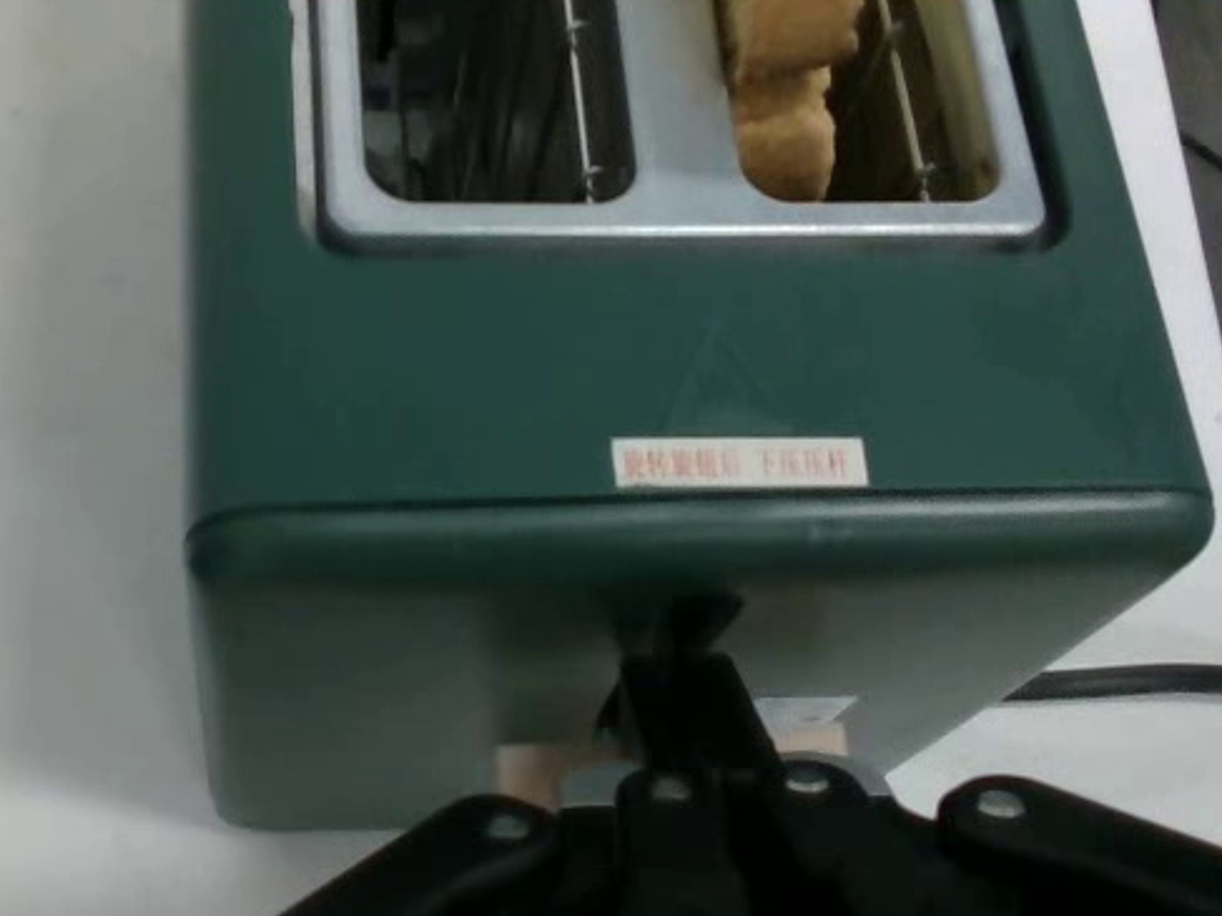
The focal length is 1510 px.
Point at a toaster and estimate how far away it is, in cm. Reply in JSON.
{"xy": [545, 390], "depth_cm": 17.9}
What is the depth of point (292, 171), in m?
0.188
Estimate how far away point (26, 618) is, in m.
0.330
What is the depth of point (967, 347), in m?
0.187
